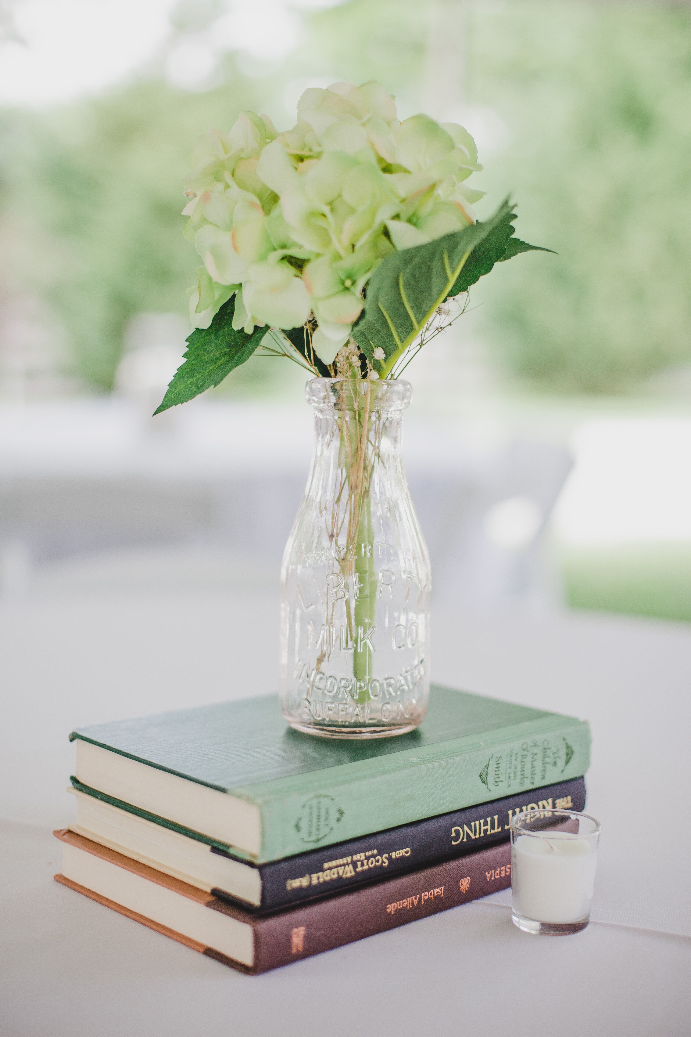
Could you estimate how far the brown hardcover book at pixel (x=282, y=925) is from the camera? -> 26.8 inches
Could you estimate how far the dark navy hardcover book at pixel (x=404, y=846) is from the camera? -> 28.9 inches
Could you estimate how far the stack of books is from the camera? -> 27.1 inches
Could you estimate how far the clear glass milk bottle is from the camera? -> 31.2 inches
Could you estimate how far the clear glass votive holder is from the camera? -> 28.1 inches
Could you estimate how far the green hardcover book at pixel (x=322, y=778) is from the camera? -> 27.6 inches
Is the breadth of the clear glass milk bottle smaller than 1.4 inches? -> No
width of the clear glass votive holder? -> 1.6 inches
